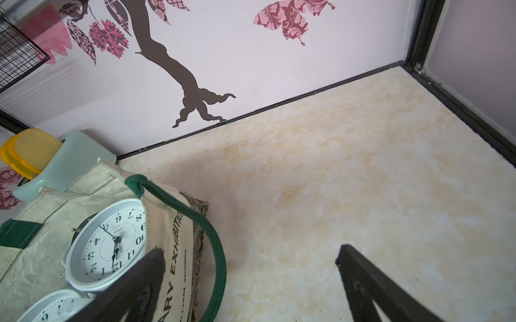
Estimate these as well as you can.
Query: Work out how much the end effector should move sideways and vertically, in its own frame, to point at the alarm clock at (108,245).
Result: left: 7 inches / down: 4 inches
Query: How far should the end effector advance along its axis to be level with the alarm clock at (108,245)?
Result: 4 inches
